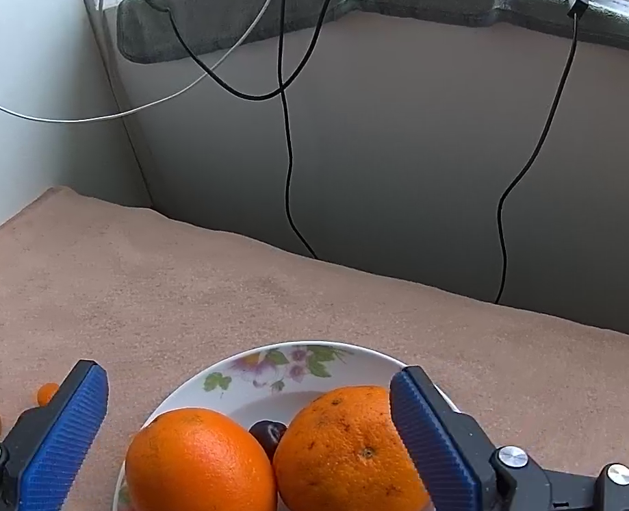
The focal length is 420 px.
Compare the spot at pixel (352,77) with the spot at pixel (191,309): which one is closer to the camera?
Options: the spot at pixel (352,77) | the spot at pixel (191,309)
the spot at pixel (191,309)
Which one is more distant from the lens: the spot at pixel (335,348) or the spot at pixel (34,285)?
Options: the spot at pixel (34,285) | the spot at pixel (335,348)
the spot at pixel (34,285)
Could you estimate how far the spot at pixel (489,150) is from the camera?
Options: 8 centimetres | 34 centimetres | 16 centimetres
34 centimetres
